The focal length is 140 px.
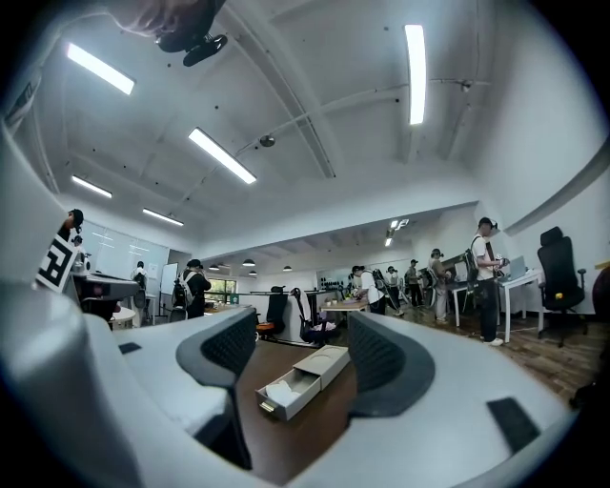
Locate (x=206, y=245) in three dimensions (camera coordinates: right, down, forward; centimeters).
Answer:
(-348.5, 16.5, 459.3)

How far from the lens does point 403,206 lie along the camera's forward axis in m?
2.21

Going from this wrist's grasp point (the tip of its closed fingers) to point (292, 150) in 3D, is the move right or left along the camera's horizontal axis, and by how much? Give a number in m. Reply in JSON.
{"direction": "left", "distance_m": 0.211}

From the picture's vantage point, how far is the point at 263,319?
269.4 cm

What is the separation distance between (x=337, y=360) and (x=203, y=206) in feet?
17.25

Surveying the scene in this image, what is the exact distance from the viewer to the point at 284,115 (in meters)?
1.85

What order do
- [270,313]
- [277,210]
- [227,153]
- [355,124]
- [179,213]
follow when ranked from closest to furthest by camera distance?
[227,153] → [355,124] → [270,313] → [277,210] → [179,213]

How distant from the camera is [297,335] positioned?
7.601 feet

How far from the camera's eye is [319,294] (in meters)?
2.68

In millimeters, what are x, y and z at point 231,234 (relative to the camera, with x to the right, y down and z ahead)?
(-2167, -178, 4044)

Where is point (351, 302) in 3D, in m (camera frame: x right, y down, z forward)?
(0.975, 1.260, 2.713)

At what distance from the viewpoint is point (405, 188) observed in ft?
7.41

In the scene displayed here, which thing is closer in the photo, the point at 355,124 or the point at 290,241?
the point at 355,124

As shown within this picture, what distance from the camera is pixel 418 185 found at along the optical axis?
2.15 meters

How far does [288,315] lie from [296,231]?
1697mm

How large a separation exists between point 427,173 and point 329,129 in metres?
2.04

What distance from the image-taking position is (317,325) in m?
2.14

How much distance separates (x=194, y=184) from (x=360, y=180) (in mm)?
4089

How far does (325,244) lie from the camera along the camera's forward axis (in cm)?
510.8

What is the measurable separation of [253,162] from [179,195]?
2.76 meters

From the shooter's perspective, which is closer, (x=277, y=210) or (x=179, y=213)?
(x=277, y=210)

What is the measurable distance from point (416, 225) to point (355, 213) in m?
3.80

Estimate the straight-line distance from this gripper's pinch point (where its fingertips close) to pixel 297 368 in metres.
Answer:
0.48

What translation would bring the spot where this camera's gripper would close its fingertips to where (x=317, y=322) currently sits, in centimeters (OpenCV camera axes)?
(26.3, 139.0, 221.8)

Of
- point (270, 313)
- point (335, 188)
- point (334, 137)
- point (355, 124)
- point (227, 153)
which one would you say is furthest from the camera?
point (335, 188)

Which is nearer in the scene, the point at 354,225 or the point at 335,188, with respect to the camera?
the point at 354,225

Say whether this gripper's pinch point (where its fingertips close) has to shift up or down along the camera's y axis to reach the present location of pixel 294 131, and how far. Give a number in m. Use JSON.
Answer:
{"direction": "up", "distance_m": 1.956}
